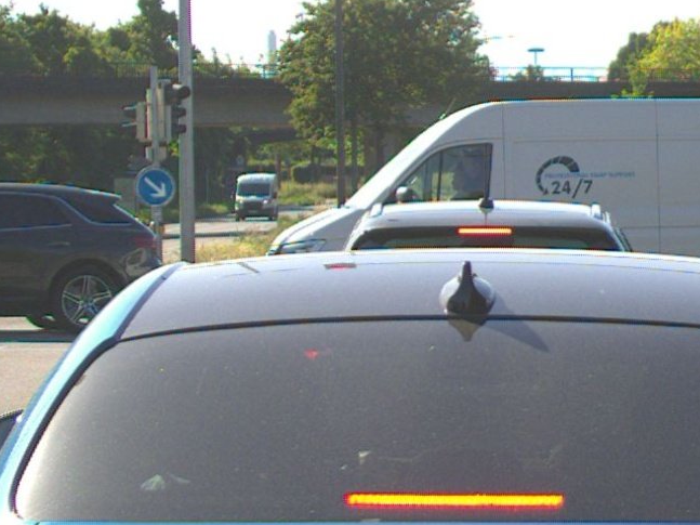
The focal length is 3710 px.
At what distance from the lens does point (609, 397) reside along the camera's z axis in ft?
16.9

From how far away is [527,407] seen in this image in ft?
16.4

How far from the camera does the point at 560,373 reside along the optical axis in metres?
4.82

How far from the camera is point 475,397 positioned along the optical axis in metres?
5.04

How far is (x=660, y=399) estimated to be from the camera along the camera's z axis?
208 inches

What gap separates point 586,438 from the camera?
500cm
